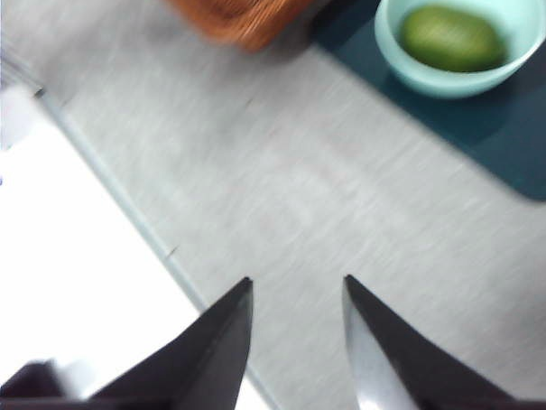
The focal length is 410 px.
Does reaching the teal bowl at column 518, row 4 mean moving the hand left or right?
right

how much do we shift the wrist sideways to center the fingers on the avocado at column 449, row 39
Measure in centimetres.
right 11.5 centimetres

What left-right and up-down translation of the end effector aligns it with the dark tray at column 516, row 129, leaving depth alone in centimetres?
right 17.3 centimetres and up 0.1 centimetres

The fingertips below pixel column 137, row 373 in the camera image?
no

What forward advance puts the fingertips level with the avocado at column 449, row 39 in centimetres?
22.2 centimetres

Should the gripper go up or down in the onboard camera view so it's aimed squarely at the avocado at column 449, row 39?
up

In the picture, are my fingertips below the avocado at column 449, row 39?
yes

